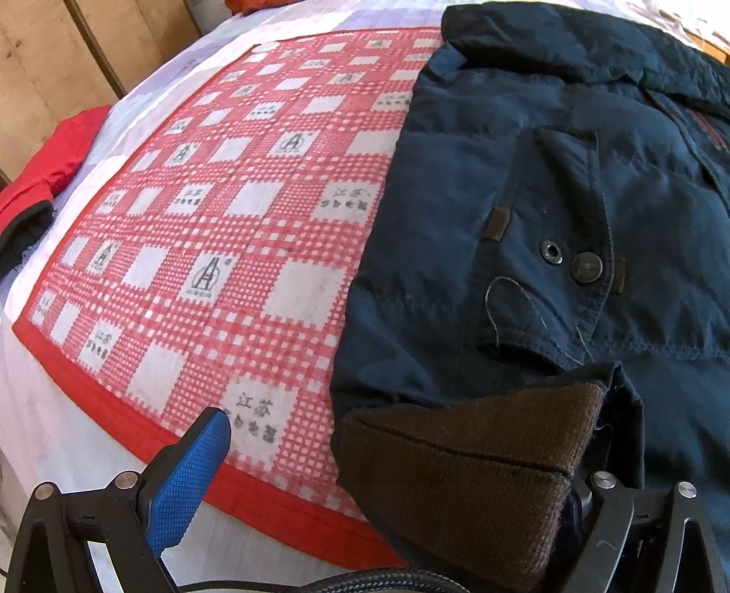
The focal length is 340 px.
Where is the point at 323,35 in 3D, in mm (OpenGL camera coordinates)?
(-72, 495, -466)

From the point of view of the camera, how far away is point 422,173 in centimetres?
18.6

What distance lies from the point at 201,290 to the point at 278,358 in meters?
0.082

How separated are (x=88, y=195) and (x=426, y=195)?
458 millimetres

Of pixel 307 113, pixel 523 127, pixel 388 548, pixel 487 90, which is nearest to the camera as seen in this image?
pixel 388 548

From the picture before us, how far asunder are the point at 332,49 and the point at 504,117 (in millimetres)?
370

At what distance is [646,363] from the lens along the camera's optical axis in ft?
0.377

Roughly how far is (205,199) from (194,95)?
343mm

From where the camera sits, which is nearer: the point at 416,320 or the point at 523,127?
the point at 416,320

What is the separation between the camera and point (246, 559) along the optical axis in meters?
0.122

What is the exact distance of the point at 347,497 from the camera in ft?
0.432

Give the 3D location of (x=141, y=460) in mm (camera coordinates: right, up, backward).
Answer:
(-128, -87, -153)

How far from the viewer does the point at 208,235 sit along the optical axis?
233 mm

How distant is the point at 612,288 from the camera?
0.138m

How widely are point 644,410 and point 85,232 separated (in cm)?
49.4

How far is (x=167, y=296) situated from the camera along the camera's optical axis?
0.211m

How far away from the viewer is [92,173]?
1.255 feet

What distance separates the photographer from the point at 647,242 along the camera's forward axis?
0.139m

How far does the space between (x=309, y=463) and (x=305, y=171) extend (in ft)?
0.677

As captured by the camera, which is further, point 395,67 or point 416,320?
point 395,67

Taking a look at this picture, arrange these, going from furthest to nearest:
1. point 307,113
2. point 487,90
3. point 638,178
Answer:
point 307,113
point 487,90
point 638,178

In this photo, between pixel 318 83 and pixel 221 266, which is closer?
pixel 221 266

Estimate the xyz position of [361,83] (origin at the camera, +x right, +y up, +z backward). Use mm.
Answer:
(-2, 251, -320)
